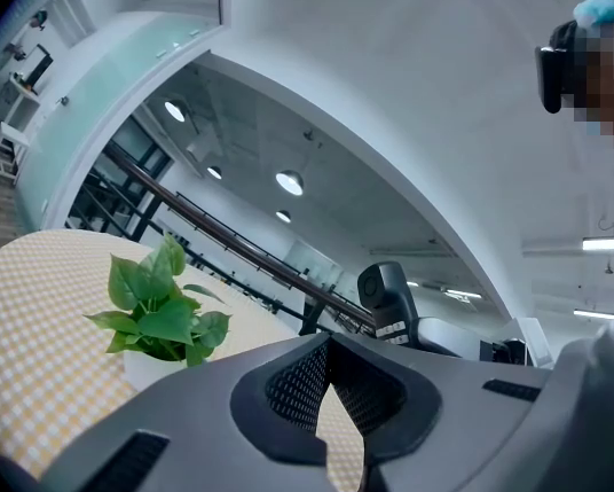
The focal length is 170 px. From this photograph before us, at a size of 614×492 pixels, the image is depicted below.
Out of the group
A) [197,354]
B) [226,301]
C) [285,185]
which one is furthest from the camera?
[285,185]

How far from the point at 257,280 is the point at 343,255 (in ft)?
9.510

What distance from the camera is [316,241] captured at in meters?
5.549

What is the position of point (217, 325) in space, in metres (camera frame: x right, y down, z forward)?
(-0.139, 0.120, 0.241)

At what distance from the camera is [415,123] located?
132.6cm

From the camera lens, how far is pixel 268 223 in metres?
5.402

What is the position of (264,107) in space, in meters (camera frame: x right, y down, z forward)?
(-0.863, -2.579, 2.726)

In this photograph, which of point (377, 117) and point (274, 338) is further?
point (377, 117)

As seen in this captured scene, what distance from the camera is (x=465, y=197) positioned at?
1.428 metres

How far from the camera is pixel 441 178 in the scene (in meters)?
1.365

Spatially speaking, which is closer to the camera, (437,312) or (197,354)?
(197,354)

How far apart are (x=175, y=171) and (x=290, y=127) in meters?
4.269

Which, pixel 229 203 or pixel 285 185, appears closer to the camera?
pixel 285 185

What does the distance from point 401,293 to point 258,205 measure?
5583mm

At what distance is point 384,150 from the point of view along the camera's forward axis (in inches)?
48.66

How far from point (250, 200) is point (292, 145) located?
2.519 metres

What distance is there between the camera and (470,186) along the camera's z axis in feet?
4.731

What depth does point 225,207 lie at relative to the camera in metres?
5.124

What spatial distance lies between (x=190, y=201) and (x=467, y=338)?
6.235m

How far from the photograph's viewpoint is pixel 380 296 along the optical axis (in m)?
0.147

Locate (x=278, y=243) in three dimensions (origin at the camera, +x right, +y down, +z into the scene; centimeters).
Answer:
(-88.9, -7.2, 546.8)

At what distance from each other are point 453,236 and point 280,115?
334.3 centimetres

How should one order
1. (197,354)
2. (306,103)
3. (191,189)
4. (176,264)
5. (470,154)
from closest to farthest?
1. (197,354)
2. (176,264)
3. (306,103)
4. (470,154)
5. (191,189)
